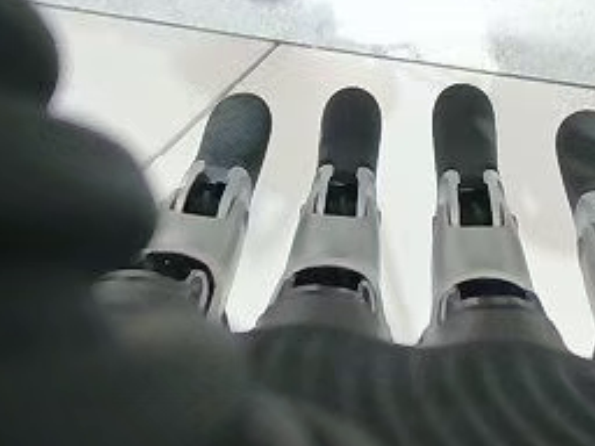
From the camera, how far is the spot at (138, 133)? Roughly 35.2 centimetres.
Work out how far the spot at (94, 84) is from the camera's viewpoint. 40.1 centimetres from the camera.
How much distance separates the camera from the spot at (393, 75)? It's 45.5 centimetres away.
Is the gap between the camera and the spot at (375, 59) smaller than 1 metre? yes
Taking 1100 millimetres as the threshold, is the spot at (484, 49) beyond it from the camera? no
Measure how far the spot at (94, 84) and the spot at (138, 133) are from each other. 7.1 centimetres
